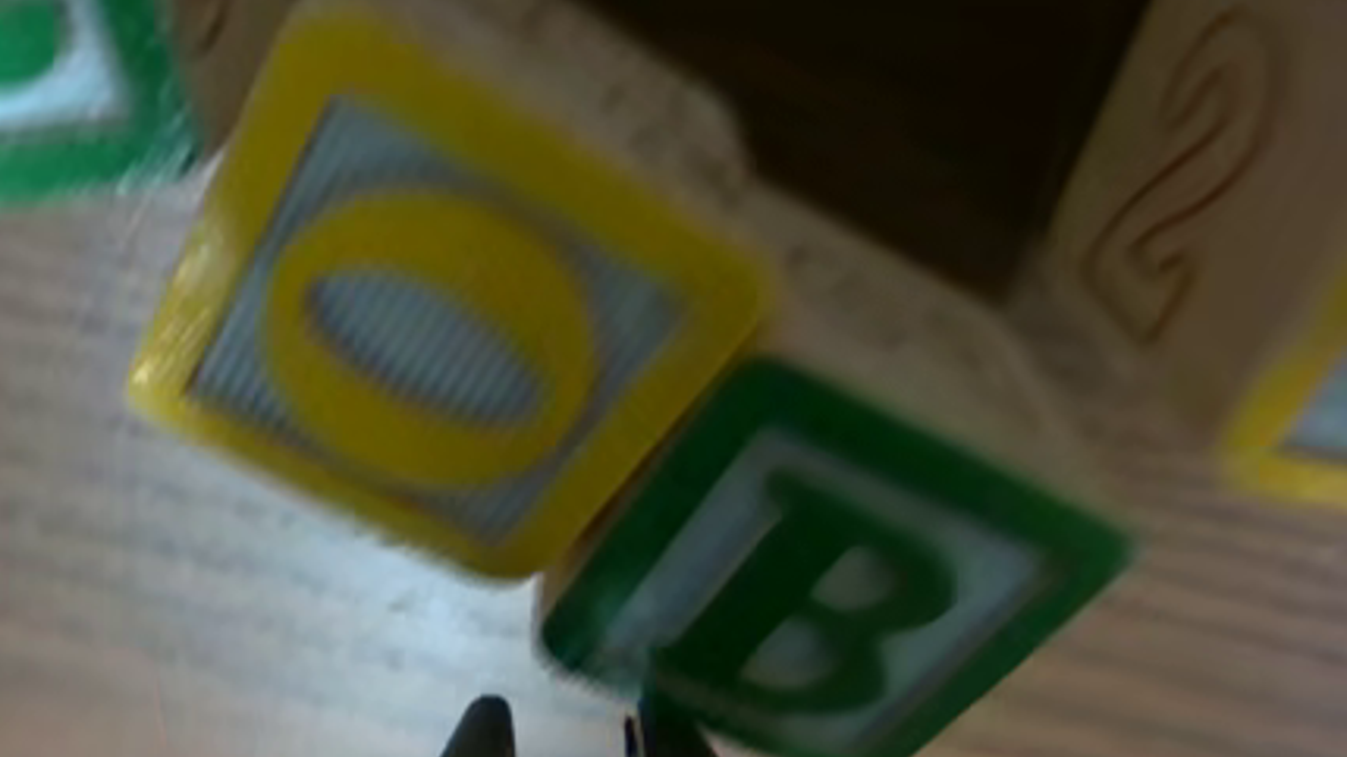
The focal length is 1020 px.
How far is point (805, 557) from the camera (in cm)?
6.6
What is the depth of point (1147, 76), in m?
0.07
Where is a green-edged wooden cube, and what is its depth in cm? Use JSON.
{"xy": [858, 538], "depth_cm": 6.5}
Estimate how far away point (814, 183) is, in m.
0.08
